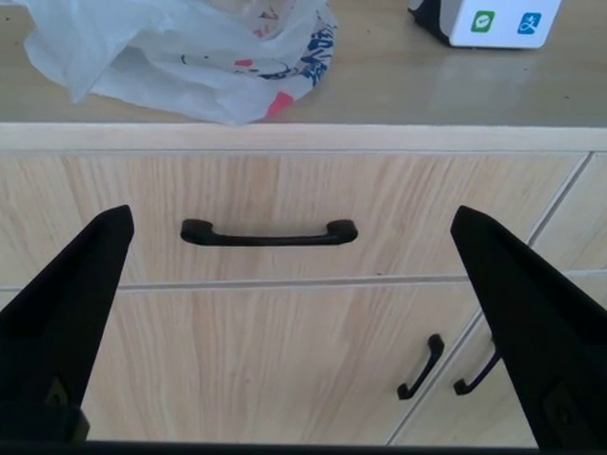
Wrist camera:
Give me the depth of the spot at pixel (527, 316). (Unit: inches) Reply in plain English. The estimated depth of the spot at pixel (527, 316) from the camera is 3.8 inches.
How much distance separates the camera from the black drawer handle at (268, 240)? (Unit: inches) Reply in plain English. The distance between the lens and the black drawer handle at (268, 240) is 11.2 inches.
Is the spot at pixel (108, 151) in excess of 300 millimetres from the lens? No
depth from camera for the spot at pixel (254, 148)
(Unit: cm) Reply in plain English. Relative to the camera, the spot at pixel (254, 148) sits at a depth of 24.9 centimetres.
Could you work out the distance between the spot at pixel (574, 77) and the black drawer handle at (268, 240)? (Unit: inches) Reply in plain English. Measured point to point, the spot at pixel (574, 77) and the black drawer handle at (268, 240) are 10.6 inches apart.
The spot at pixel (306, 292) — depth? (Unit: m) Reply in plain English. From the lens, the spot at pixel (306, 292) is about 0.346 metres away.
